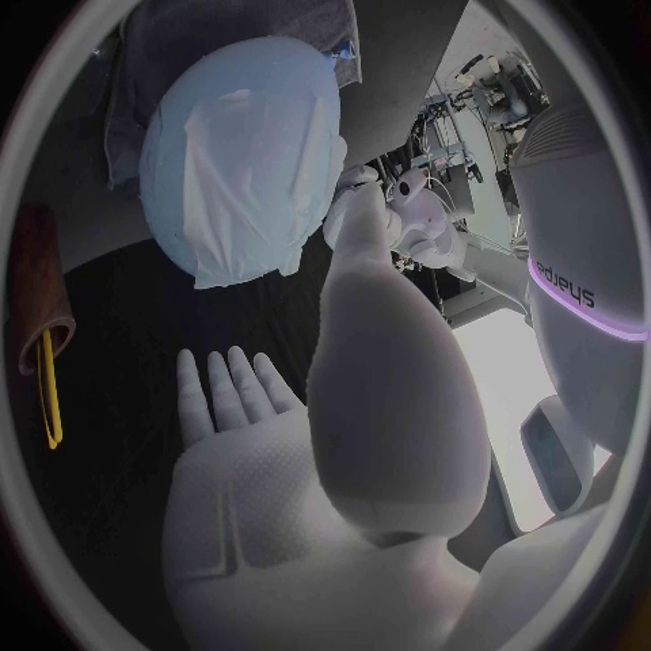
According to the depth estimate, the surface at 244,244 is 13.2 centimeters from the camera.
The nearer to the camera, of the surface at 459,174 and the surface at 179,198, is the surface at 179,198.
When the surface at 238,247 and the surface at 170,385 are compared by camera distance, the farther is the surface at 170,385.
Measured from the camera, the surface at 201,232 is 11.0 centimeters away.
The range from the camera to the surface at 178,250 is 11.8 centimeters.
